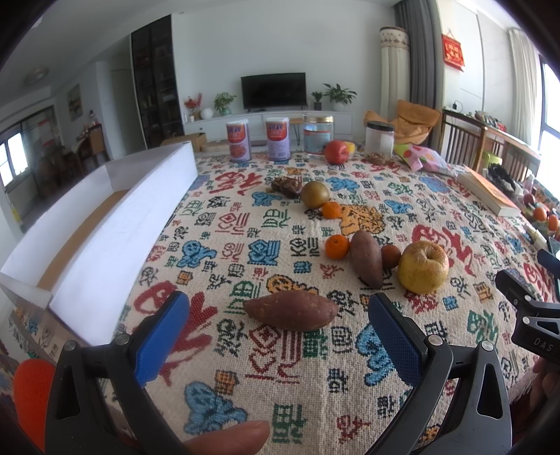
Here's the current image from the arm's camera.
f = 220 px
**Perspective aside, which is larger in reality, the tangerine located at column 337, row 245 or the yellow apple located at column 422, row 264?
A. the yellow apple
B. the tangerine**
A

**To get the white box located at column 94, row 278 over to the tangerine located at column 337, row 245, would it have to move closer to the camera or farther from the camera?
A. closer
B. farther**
B

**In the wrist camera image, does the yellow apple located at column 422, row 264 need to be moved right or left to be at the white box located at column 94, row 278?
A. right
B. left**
B

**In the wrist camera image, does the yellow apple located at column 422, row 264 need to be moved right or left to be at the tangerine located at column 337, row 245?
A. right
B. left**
B

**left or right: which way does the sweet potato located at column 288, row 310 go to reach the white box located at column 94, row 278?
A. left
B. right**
A

